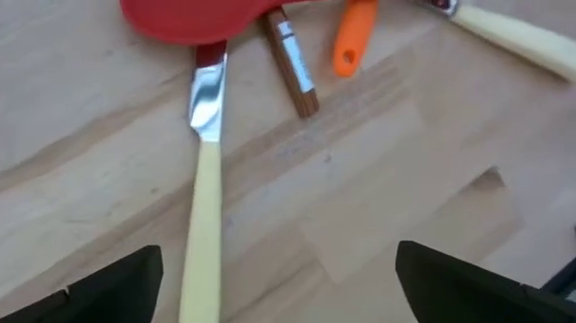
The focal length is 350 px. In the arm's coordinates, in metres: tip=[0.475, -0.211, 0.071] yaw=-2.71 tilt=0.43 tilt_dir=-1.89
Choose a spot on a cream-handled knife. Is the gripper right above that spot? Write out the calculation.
Cream-handled knife: at (201, 224)
Where the gripper would land: (225, 227)
Gap right in the image: about -0.014 m
Gap up in the image: about 0.004 m
Image right, in the arm's axes = (cos(yaw), sin(yaw)) = (cos(-2.71), sin(-2.71)) = (-0.908, -0.418)
Image up, in the arm's axes = (-sin(yaw), cos(yaw)) = (0.418, -0.908)
Move = gap right * image right + gap up * image up = -0.014 * (-0.908, -0.418) + 0.004 * (0.418, -0.908) = (0.014, 0.002) m
Target = tip + move = (0.475, -0.211) + (0.014, 0.002) = (0.489, -0.209) m
Distance to move = sqrt(0.014^2 + 0.002^2) = 0.014 m
Lined up (within 0.02 m)? 0.014 < 0.02, so yes
